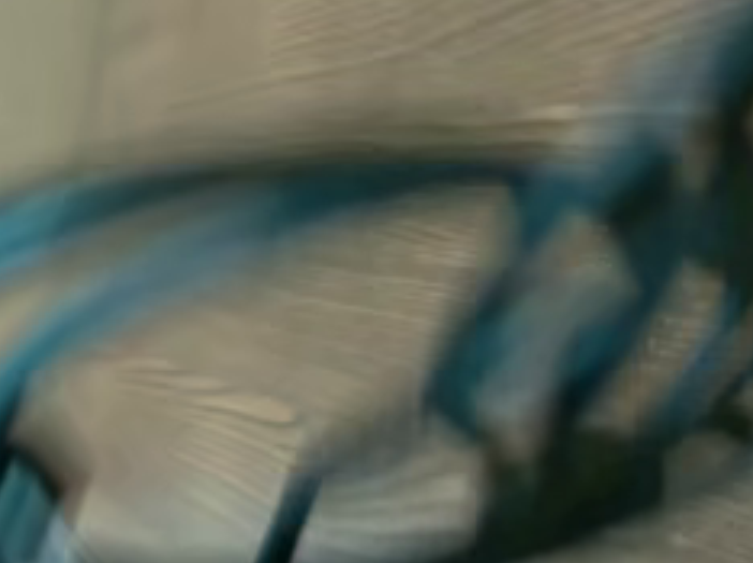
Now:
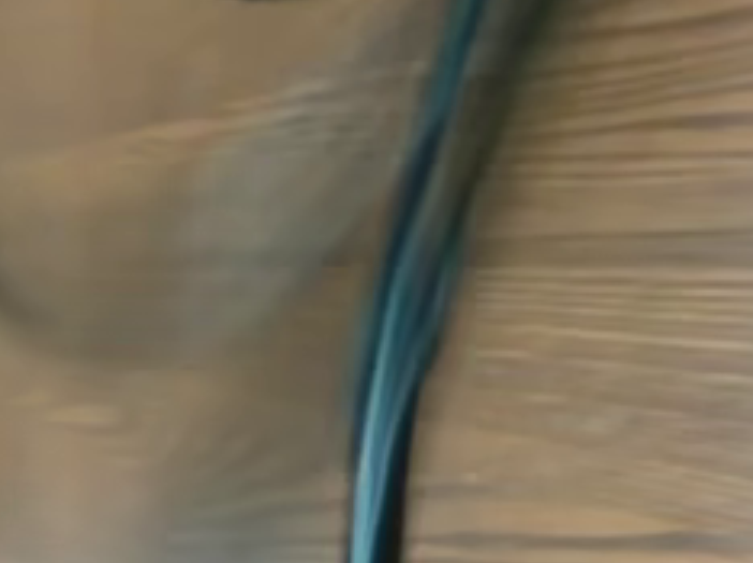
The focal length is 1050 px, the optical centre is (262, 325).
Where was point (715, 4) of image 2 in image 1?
out of view
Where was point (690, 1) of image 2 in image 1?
out of view
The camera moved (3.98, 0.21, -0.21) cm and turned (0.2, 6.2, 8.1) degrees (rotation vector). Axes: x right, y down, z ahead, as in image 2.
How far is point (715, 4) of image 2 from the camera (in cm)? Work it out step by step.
In image 1: out of view, so can't triangulate
Estimated depth ≈ 30.9 cm
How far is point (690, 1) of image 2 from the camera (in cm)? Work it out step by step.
In image 1: out of view, so can't triangulate
Estimated depth ≈ 31.6 cm
